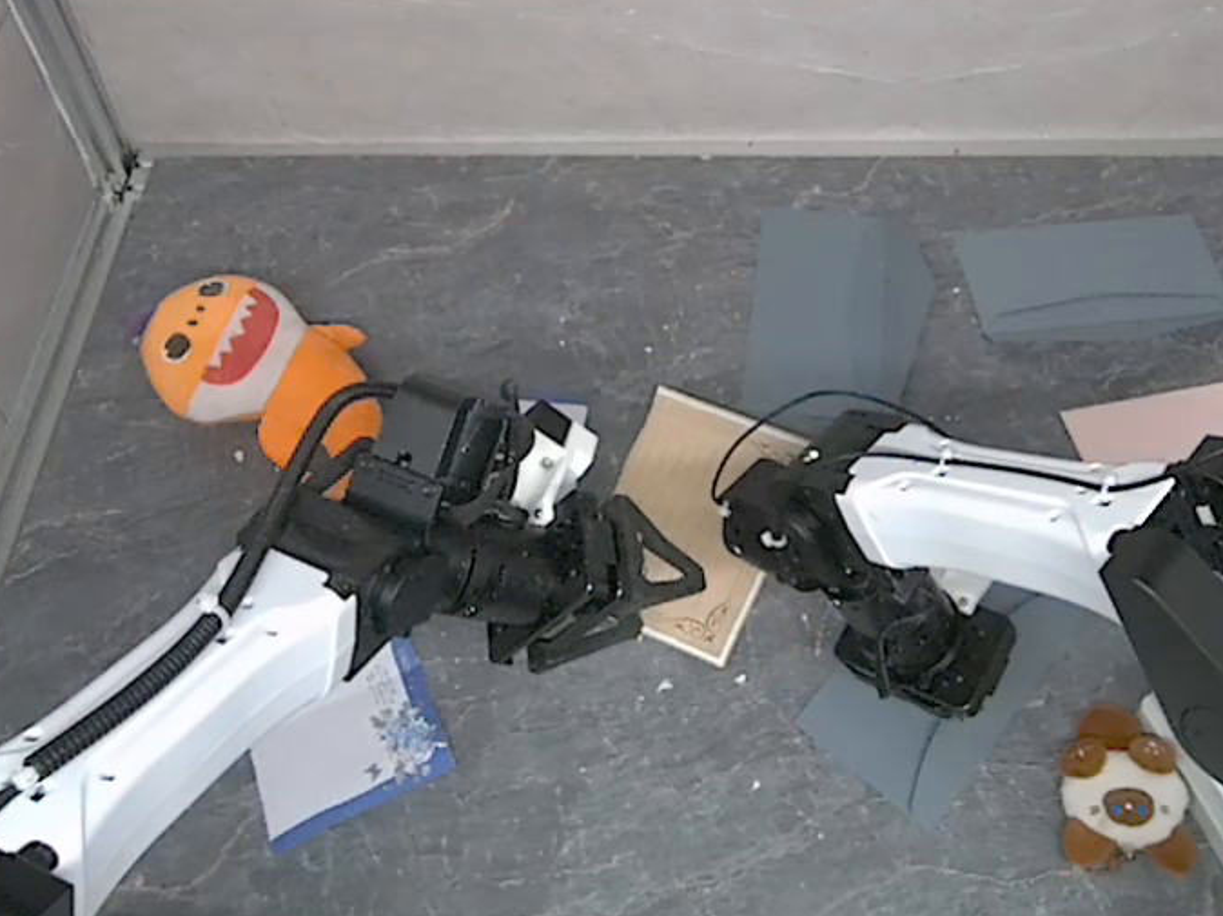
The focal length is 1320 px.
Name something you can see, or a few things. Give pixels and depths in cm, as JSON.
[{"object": "brown white bear plush", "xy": [1127, 795], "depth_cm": 82.9}]
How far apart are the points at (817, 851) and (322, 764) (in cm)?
32.7
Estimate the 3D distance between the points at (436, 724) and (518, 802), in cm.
7.6
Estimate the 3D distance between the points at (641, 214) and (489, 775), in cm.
50.5
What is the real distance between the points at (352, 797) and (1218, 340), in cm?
75.8
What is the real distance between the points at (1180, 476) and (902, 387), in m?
0.486
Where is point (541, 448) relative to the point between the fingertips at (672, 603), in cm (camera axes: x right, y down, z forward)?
-7.8, -9.5, -1.1
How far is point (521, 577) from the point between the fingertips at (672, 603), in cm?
12.5
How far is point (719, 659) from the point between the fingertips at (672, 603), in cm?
13.7
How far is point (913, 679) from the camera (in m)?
0.812
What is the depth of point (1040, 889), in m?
0.828
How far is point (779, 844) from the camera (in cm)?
84.3
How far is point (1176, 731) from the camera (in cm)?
56.0
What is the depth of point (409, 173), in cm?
122.6
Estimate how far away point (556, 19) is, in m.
1.159
